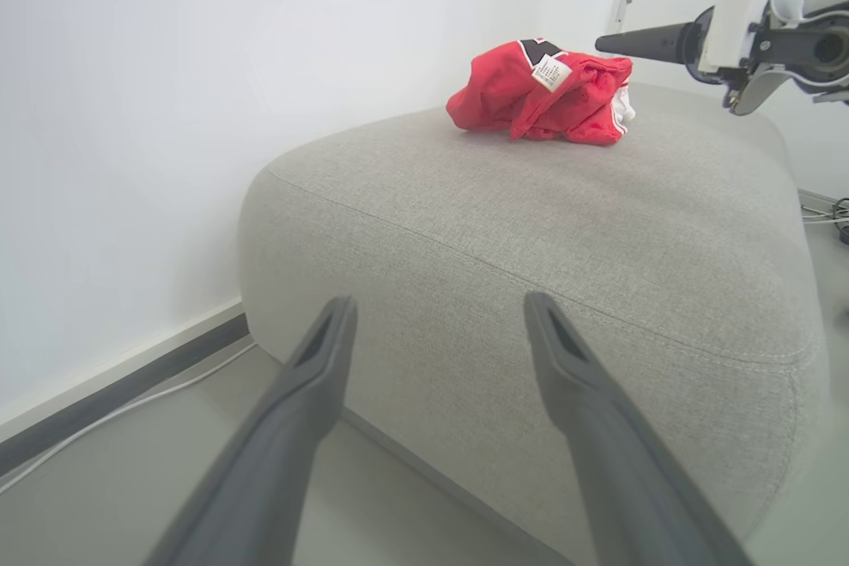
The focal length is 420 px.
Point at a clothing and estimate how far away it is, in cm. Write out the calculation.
Pixel: (545, 92)
Edge pixels: (537, 139), (544, 41)
Size in pixels = sqrt((544 - 537)**2 + (139 - 41)**2) = 98 px
Real size ~ 9.7 cm
Distance from the camera = focal length * real size / size in pixels = 420 * 9.7 / 98 = 41.6 cm
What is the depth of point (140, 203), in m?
0.494
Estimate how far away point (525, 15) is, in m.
1.048
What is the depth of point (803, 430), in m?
0.251
